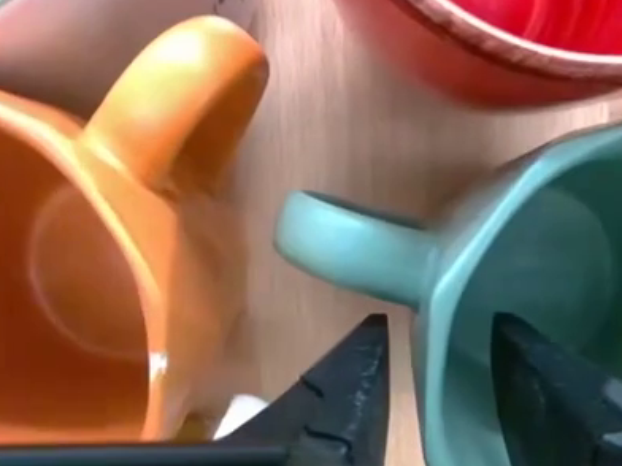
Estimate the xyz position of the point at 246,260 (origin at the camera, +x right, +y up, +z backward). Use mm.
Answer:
(-21, -9, -177)

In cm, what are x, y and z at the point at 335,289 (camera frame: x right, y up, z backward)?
(0.9, -1.9, -17.5)

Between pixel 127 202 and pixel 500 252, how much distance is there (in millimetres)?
122

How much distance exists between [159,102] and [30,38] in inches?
0.86

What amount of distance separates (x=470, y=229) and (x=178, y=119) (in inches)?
2.06

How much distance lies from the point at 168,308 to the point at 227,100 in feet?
0.14

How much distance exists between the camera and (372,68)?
0.17 m

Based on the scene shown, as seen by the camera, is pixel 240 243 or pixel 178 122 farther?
pixel 240 243

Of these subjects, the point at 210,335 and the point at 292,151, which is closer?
the point at 210,335

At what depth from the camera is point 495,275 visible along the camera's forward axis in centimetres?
16.6

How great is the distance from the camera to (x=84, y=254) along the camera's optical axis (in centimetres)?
17.4

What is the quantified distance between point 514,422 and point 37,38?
101 mm

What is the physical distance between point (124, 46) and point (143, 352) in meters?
0.10

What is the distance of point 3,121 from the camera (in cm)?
7.9

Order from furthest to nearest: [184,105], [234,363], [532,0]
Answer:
[234,363], [532,0], [184,105]

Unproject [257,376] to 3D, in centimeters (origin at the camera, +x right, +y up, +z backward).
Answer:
(-1.8, -5.0, -18.1)

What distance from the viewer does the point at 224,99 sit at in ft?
0.32

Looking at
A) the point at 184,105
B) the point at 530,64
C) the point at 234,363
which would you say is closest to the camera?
the point at 530,64

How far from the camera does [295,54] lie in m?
0.17

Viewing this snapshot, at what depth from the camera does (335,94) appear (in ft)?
0.56

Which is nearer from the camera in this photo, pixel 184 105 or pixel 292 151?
pixel 184 105

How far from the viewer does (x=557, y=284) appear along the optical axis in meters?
0.16

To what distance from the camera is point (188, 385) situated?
0.09 metres
